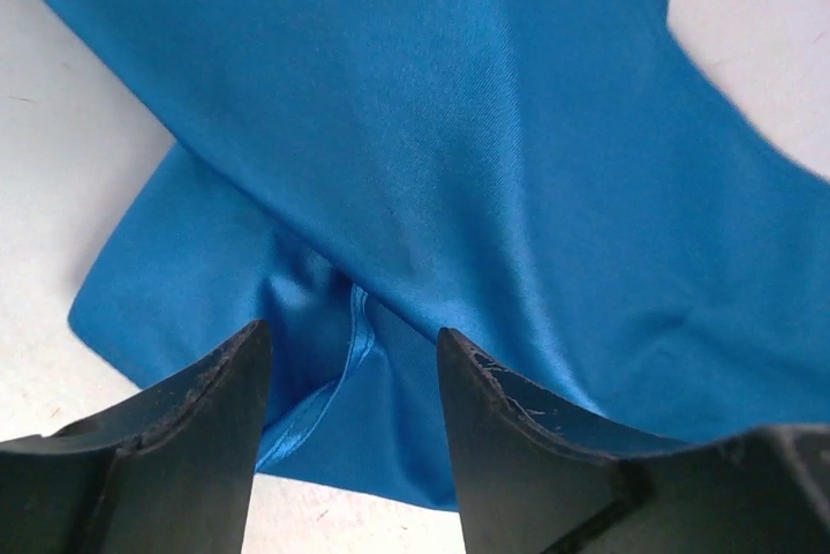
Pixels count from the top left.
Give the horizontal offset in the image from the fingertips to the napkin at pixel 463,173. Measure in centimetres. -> 4.0 centimetres right
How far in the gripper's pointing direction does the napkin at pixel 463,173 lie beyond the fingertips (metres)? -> 0.057 metres
